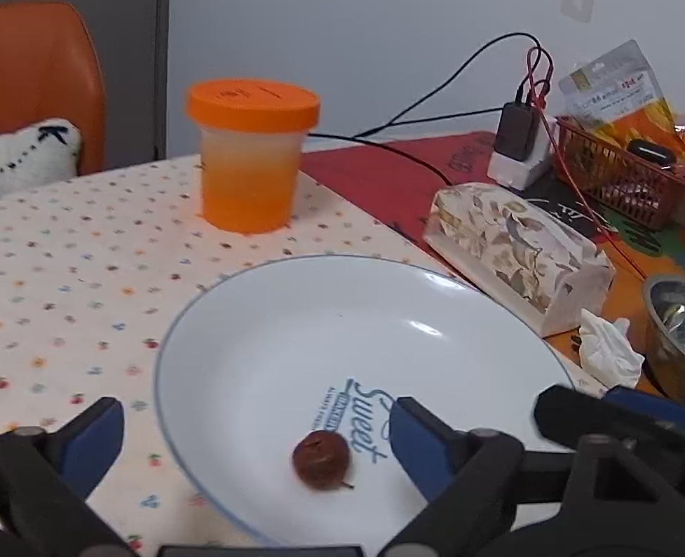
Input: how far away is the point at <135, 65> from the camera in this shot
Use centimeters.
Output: 155
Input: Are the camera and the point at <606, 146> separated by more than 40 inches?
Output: nope
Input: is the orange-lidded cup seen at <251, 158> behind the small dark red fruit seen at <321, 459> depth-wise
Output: yep
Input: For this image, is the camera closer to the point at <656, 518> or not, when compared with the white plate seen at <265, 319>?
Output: yep
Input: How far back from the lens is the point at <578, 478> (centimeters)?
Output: 8
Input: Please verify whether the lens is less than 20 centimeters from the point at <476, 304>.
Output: nope
